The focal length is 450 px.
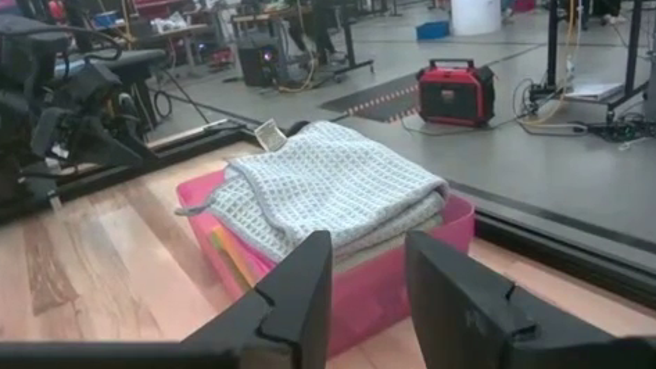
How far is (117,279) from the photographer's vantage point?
17.70 inches

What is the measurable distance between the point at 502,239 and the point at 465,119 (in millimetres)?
2980

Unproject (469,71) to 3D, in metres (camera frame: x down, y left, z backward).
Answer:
(-0.787, -0.983, -3.122)

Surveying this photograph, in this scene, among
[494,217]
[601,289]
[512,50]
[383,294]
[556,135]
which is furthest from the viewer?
[512,50]

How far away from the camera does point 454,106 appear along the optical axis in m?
3.241

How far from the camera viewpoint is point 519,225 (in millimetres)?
411

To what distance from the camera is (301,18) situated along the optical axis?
186.41 inches

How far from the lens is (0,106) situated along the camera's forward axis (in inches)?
22.14

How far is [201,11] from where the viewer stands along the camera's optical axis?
15.466 feet

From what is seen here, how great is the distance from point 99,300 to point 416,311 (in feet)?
1.339

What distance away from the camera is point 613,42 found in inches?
162.06

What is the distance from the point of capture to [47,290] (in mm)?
450

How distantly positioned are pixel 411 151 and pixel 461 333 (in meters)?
2.969

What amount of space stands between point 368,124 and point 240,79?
2251 millimetres

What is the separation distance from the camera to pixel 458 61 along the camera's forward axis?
132.22 inches

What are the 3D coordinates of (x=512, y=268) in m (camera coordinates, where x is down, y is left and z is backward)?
(0.069, -0.153, -0.378)

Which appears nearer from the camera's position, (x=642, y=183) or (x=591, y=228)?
(x=591, y=228)

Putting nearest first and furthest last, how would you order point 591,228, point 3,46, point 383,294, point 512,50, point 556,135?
point 383,294
point 3,46
point 591,228
point 556,135
point 512,50

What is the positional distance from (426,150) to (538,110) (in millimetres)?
952

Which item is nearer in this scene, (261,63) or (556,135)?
(556,135)

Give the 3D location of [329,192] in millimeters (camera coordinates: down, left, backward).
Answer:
(6, -1, -353)

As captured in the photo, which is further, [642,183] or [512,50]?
[512,50]

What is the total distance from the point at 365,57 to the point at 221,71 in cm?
165.9
